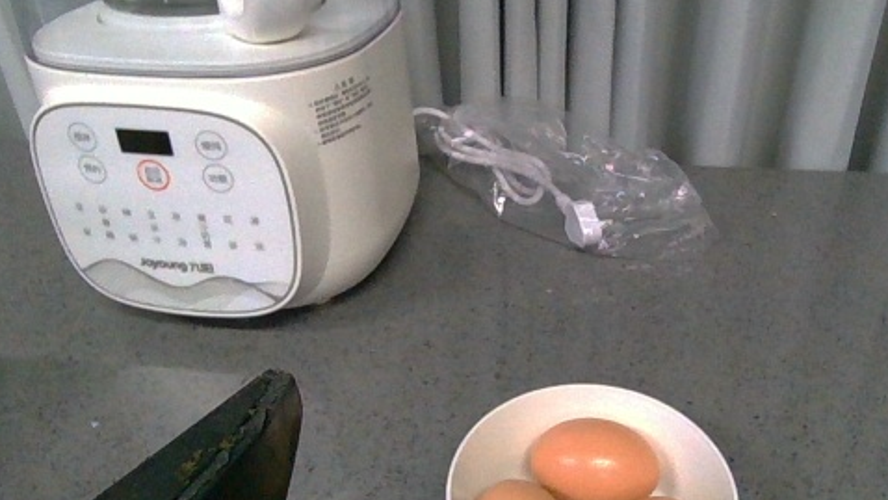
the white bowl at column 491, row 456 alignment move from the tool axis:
25 millimetres left, 185 millimetres down
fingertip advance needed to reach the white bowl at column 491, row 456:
161 millimetres
